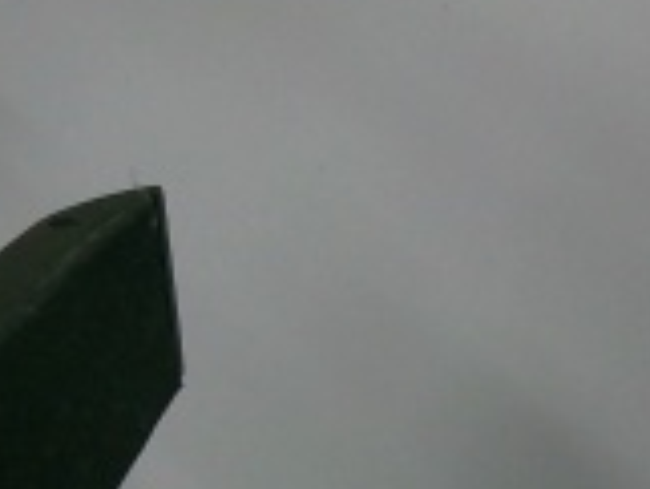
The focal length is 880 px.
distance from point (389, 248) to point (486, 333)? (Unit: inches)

Just about 1.0 inches.

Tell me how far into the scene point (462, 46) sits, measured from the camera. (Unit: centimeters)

The camera is 19.2 centimeters from point (462, 46).

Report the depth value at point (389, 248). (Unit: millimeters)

Roughly 166 millimeters.

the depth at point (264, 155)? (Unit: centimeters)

It's about 17.8 centimeters away.

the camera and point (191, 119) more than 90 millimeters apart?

Yep

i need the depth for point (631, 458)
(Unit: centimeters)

Approximately 14.3 centimeters.

